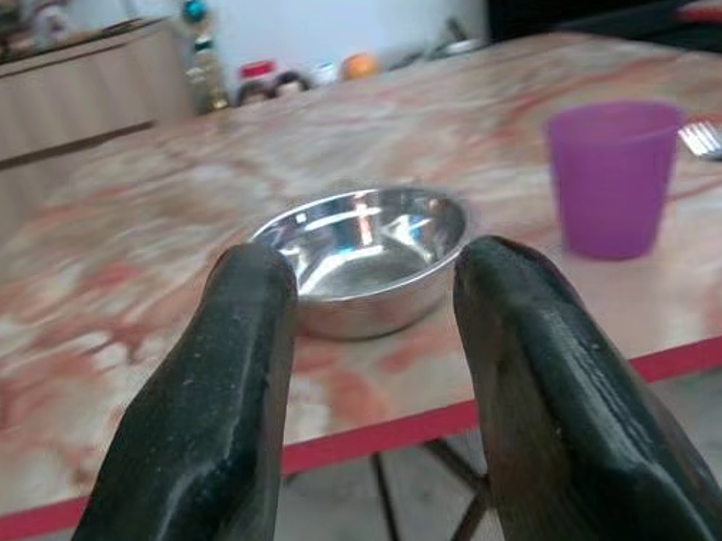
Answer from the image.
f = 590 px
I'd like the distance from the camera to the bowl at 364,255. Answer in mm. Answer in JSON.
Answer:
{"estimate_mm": 384}
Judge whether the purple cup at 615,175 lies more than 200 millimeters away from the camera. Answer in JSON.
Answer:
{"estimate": true}
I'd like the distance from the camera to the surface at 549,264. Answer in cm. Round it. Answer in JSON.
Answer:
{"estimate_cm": 9}
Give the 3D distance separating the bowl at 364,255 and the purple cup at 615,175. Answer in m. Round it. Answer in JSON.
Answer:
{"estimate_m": 0.16}
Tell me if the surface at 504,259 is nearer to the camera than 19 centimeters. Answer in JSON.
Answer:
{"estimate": true}
